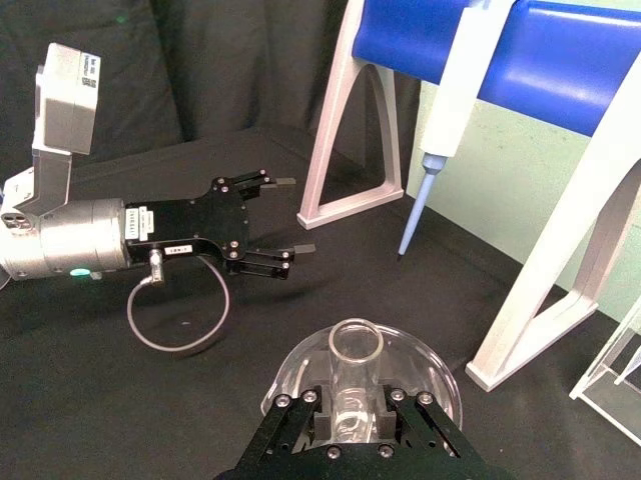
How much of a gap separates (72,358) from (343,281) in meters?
0.268

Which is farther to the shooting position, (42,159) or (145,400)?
(145,400)

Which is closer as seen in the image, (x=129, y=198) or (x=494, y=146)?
(x=129, y=198)

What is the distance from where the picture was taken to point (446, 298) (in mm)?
416

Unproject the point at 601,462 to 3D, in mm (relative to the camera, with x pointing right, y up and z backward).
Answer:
(204, -161, -283)

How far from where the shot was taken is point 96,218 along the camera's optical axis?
29.2 cm

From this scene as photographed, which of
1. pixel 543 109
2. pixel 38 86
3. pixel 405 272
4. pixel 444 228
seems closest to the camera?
pixel 38 86

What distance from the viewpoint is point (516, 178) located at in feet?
2.458

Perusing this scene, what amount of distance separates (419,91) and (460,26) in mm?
554

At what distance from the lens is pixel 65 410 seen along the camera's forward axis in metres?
0.312

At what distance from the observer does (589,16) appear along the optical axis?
241mm

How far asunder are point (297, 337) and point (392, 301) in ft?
0.352

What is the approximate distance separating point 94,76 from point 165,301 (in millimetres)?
253

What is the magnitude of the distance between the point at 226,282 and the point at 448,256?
0.260 metres

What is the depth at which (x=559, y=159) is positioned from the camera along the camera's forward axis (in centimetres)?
67.0

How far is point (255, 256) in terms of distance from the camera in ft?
1.059

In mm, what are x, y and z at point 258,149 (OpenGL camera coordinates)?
(-108, 163, -704)

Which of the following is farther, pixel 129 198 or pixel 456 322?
pixel 129 198

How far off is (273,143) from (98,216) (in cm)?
46.8

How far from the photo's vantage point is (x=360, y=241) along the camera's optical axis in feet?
1.622

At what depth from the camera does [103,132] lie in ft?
2.081

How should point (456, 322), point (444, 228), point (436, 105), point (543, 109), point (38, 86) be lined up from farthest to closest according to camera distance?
point (444, 228)
point (456, 322)
point (436, 105)
point (543, 109)
point (38, 86)

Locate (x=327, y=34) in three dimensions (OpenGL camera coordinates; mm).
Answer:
(14, 380, -721)
